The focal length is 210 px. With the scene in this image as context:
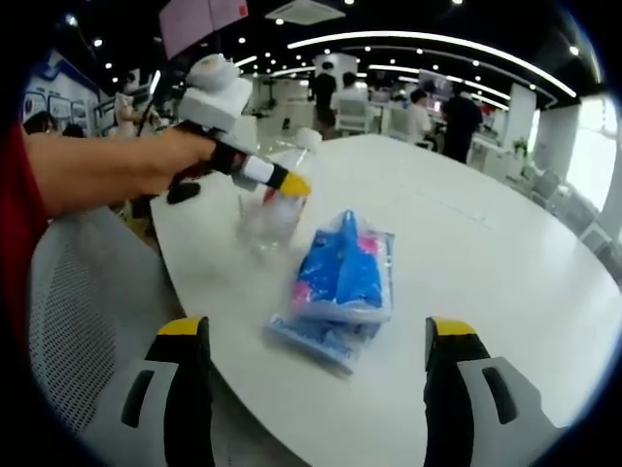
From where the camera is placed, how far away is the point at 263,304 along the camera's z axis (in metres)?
0.242

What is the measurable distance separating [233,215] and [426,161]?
776mm

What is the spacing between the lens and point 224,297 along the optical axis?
24.5 centimetres

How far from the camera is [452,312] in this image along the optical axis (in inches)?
8.72

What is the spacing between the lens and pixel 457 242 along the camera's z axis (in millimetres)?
338

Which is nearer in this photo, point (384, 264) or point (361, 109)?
point (384, 264)

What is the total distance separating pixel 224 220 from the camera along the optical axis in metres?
0.385

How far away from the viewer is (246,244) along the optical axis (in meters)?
0.329

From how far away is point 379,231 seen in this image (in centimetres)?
36.5

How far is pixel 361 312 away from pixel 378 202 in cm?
32.2

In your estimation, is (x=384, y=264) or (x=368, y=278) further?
(x=384, y=264)

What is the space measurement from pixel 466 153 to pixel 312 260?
2.771 meters

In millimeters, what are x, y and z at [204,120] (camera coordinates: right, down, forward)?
(-103, -103, 154)

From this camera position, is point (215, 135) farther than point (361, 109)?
No

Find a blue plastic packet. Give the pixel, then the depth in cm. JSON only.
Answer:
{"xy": [340, 283], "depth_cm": 19.7}

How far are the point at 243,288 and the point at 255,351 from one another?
0.093m

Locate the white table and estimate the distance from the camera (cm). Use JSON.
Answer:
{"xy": [466, 253], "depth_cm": 31.3}

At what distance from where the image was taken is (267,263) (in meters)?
0.298

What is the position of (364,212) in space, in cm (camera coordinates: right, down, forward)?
(10.3, -3.6, 41.3)

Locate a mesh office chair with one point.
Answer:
[78, 311]
